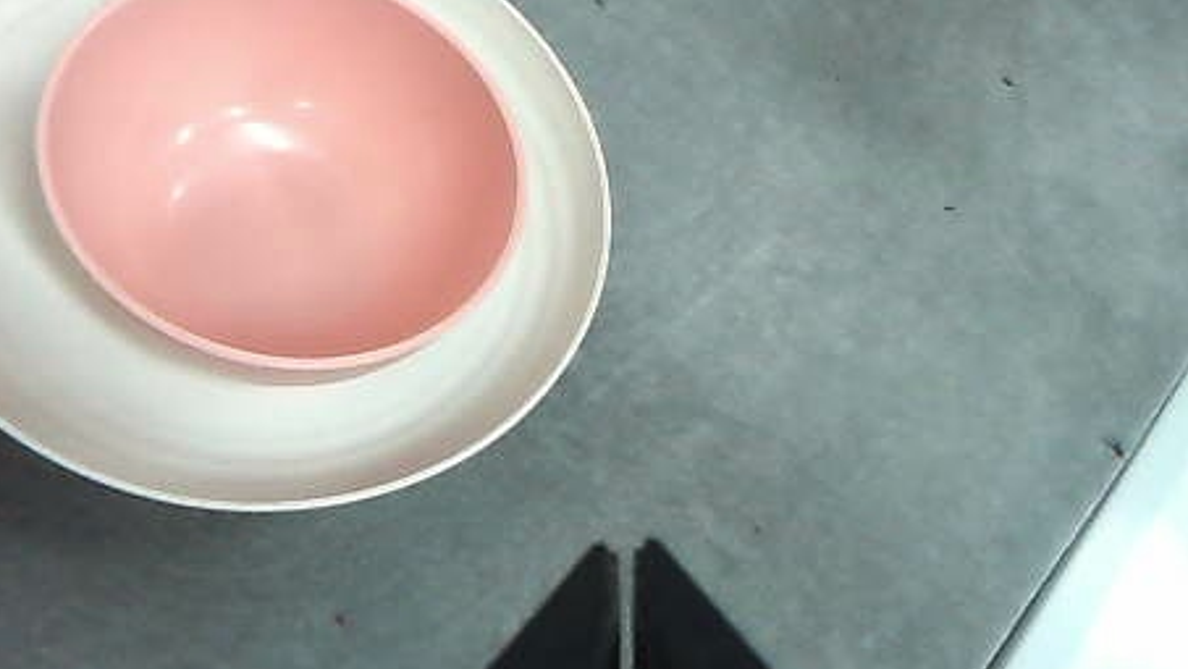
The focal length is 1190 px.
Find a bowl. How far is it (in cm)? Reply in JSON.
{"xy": [279, 161], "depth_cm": 36.7}
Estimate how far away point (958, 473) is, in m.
0.407
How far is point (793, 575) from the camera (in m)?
0.368
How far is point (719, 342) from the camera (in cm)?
39.7
